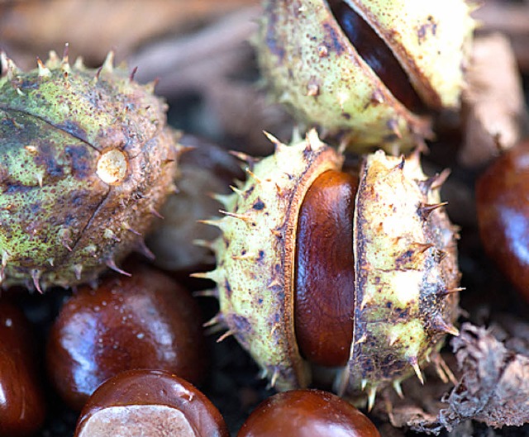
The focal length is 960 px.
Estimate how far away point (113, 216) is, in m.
0.178
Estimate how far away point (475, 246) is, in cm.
21.9
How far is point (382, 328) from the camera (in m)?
0.170
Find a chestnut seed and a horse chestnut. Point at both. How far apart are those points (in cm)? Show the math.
Chestnut seed: at (326, 271), depth ≈ 17.5 cm
Horse chestnut: at (337, 268), depth ≈ 17.4 cm
Gap across the image ≈ 0.2 cm
Depth gap = 17.5 - 17.4 = 0.1 cm
Distance = sqrt(gap across the image^2 + depth gap^2) = sqrt(0.2^2 + 0.1^2) = 0.2 cm
